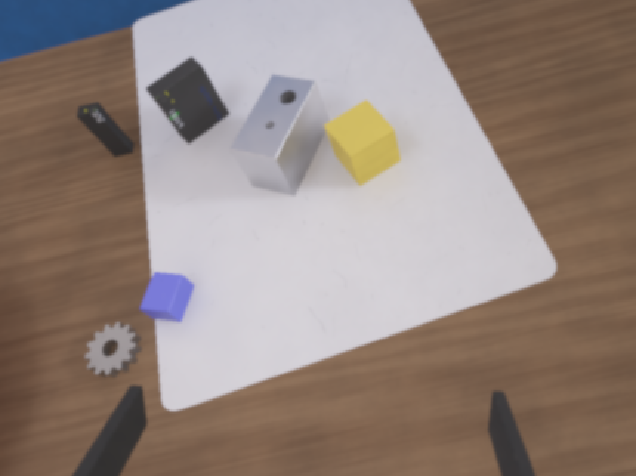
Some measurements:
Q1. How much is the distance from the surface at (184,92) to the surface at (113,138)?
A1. 0.079 m

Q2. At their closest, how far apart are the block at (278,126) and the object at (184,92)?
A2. 0.056 m

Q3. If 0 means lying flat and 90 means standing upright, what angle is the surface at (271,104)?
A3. 1°

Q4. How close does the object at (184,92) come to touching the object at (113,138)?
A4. 0.043 m

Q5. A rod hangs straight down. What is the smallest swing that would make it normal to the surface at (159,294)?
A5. 0°

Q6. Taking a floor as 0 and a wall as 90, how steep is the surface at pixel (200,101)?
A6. 90°

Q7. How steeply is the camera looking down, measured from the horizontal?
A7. 58°

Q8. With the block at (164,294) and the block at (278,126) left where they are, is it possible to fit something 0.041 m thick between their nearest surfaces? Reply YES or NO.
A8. YES

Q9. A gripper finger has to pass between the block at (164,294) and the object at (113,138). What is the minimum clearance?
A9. 0.141 m

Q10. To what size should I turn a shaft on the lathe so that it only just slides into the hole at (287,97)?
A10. 0.014 m

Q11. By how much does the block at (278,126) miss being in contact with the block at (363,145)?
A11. 0.017 m

